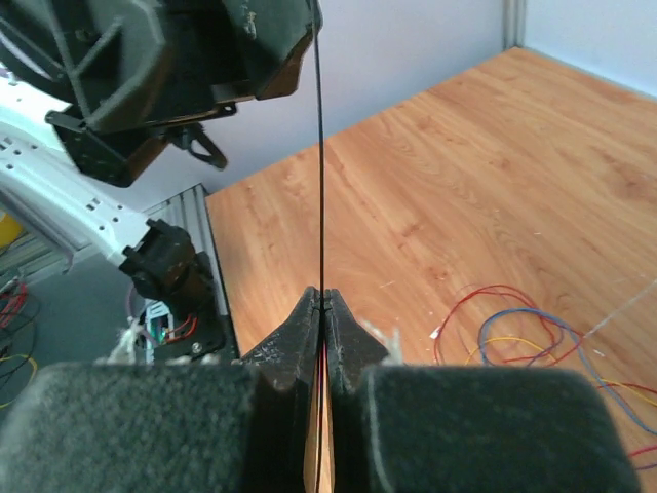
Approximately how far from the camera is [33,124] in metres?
0.33

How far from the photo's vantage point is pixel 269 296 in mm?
570

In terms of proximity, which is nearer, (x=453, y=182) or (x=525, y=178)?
(x=525, y=178)

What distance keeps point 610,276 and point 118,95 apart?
1.630 feet

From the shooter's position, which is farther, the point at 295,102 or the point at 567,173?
the point at 295,102

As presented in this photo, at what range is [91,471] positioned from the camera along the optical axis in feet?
0.10

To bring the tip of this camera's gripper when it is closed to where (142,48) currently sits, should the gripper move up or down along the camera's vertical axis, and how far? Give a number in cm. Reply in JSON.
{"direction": "up", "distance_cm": 8.6}

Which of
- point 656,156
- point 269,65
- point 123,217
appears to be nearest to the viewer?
point 269,65

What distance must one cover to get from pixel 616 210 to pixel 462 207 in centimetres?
18.4

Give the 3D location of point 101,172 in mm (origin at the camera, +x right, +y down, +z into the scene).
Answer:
(-186, -59, 328)

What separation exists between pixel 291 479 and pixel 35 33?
309 millimetres

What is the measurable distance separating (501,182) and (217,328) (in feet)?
1.50

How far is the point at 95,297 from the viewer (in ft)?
2.27

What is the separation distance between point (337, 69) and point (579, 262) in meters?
0.54

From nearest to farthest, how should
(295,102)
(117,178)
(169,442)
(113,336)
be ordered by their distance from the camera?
(169,442) < (117,178) < (113,336) < (295,102)

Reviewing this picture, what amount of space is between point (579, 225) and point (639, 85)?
33.3cm

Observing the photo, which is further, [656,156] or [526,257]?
[656,156]

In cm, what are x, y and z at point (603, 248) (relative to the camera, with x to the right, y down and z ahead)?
(32.5, 0.5, 46.3)

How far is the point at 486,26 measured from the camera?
81.2cm

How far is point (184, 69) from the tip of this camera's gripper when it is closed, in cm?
12.9

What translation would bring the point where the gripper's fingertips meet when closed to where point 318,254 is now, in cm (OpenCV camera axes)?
(-0.4, -0.4, 44.6)

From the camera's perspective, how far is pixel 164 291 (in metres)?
0.52

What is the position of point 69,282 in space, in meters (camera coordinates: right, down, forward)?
(-0.484, 0.074, 0.748)

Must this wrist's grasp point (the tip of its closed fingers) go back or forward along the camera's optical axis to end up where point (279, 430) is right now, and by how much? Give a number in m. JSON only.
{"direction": "back", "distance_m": 0.100}

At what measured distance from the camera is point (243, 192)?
762mm

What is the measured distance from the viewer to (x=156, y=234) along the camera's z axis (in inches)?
19.85

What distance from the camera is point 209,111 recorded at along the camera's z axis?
0.20 metres
